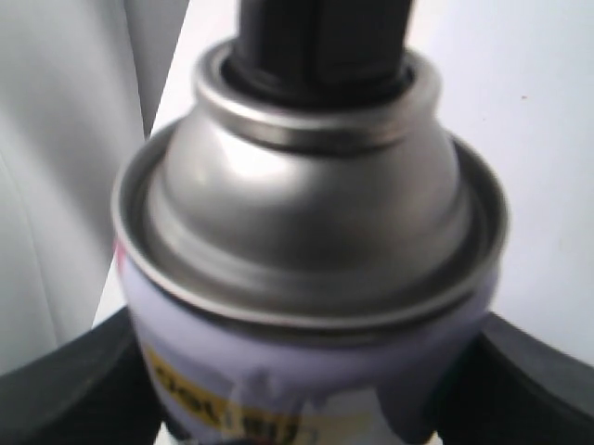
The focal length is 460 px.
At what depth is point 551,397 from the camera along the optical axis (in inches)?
2.61

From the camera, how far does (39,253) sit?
711mm

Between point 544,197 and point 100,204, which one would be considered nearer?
point 544,197

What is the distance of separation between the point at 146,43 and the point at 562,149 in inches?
24.33

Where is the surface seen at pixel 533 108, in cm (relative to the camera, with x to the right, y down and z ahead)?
(9.0, -3.5, 17.5)

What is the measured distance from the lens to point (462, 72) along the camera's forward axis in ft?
0.659

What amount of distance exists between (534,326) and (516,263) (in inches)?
0.91

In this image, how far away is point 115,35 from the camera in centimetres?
63.0

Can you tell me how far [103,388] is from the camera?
72 millimetres

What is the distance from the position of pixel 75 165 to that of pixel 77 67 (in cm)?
14.2

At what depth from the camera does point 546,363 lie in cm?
7.4

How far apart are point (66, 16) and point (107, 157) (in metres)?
0.201

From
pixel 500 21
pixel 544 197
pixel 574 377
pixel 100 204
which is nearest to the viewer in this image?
pixel 574 377

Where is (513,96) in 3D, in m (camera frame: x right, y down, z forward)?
(0.086, -0.041, 0.181)

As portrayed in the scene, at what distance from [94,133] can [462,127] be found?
60.4 cm

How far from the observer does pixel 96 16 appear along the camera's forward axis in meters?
0.609

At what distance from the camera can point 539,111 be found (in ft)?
0.568

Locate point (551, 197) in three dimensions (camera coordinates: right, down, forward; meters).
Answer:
(0.092, -0.001, 0.167)

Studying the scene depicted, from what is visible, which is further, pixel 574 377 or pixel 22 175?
pixel 22 175

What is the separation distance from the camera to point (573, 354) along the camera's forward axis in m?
0.157

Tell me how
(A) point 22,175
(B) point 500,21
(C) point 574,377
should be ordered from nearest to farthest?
(C) point 574,377, (B) point 500,21, (A) point 22,175

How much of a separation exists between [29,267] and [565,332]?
2.473 feet

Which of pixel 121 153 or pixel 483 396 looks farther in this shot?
pixel 121 153
